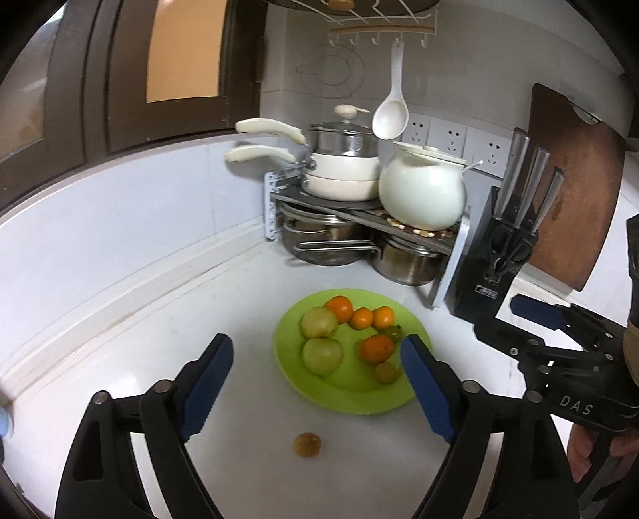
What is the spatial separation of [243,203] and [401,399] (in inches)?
18.15

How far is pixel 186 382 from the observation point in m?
0.07

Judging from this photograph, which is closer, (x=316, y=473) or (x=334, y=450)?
(x=316, y=473)

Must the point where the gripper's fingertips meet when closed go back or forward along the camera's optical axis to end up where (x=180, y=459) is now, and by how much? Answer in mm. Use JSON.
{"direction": "back", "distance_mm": 89}

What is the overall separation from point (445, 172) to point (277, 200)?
0.33m

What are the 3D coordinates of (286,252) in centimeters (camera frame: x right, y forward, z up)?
(-6.6, 54.0, 4.1)

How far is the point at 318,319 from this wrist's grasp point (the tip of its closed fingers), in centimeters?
18.6

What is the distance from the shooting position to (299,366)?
286 mm

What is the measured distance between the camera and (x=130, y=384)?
0.772ft

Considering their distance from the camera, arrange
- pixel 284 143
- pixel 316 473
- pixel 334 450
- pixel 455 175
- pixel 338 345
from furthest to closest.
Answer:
1. pixel 284 143
2. pixel 455 175
3. pixel 338 345
4. pixel 334 450
5. pixel 316 473

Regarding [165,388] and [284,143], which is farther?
[284,143]

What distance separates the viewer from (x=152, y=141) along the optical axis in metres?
0.32

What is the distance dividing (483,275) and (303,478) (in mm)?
389

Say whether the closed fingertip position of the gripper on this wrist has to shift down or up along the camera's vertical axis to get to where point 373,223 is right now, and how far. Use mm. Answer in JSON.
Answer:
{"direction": "up", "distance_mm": 113}

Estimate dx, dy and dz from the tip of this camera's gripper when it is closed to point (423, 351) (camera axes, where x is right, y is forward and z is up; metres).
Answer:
(0.046, -0.036, 0.000)

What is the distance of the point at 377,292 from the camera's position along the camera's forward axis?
0.45 m

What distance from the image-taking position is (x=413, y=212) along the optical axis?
348 millimetres

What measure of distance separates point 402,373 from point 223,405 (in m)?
0.23

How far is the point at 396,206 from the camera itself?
0.36 m

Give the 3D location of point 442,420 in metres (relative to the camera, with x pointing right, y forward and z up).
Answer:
(0.042, 0.063, -0.050)

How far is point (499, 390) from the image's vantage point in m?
0.26

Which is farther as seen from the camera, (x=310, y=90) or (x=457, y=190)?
(x=310, y=90)

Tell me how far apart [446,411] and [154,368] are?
1.142 feet

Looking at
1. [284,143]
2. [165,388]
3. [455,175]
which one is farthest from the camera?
[284,143]

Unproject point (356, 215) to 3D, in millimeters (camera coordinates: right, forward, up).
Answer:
(68, 411, 96)

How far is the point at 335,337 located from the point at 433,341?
158 mm

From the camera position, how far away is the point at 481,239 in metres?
0.32
